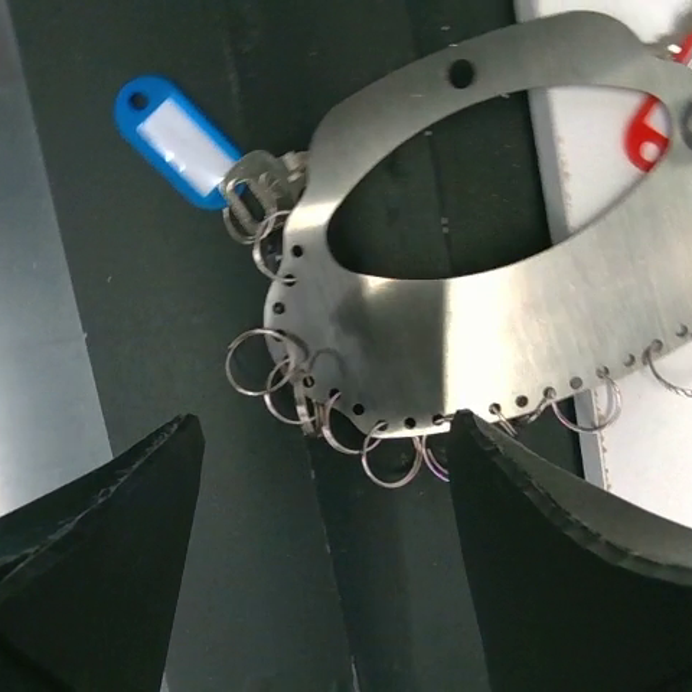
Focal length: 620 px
(1) Which side of the image centre is crowded by the blue tag @ (x=185, y=147), left or right?
Solution: left
(2) Which one, the red tag @ (x=648, y=143) or the blue tag @ (x=185, y=147), is not the leftmost of the two?
Solution: the red tag
(3) Which side of the photo is the red tag @ (x=648, y=143) not on, right or left?
Solution: left
